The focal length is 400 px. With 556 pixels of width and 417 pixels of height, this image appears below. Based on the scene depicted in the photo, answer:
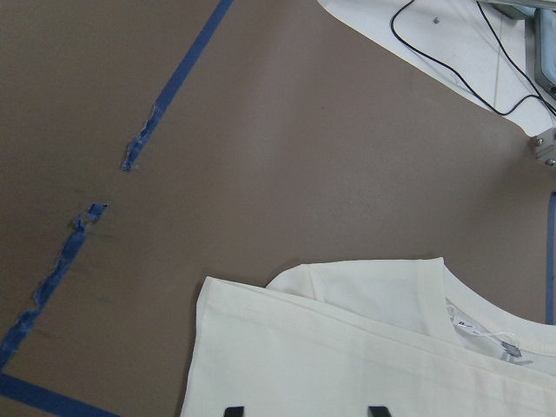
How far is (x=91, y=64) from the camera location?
0.983 feet

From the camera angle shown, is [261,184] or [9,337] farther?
[261,184]

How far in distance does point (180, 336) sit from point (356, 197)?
18.2cm

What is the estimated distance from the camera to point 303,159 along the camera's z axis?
341 millimetres

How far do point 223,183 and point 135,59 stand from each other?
0.121 metres

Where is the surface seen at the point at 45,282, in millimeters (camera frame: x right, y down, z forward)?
(-138, 43, 239)

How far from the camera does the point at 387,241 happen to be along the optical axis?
0.342 metres

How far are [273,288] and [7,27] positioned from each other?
26.6 cm

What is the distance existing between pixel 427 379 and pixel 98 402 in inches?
9.16

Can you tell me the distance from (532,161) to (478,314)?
0.696ft

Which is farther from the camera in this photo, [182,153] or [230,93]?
[230,93]

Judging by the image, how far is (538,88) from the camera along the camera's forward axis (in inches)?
28.06

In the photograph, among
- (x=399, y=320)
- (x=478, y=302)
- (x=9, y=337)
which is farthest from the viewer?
(x=478, y=302)

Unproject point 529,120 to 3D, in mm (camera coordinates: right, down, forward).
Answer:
(416, -150, 667)

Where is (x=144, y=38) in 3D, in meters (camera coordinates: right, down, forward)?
(-0.108, -0.139, 0.325)

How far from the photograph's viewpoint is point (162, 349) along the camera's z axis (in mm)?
250

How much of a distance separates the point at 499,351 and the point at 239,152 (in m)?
0.278

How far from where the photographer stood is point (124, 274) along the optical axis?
0.257m

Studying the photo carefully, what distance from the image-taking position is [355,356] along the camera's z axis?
29.5cm

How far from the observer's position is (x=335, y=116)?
1.218ft

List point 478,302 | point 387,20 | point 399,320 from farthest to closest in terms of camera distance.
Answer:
1. point 387,20
2. point 478,302
3. point 399,320

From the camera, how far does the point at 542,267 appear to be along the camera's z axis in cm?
40.1

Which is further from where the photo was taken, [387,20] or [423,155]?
[387,20]
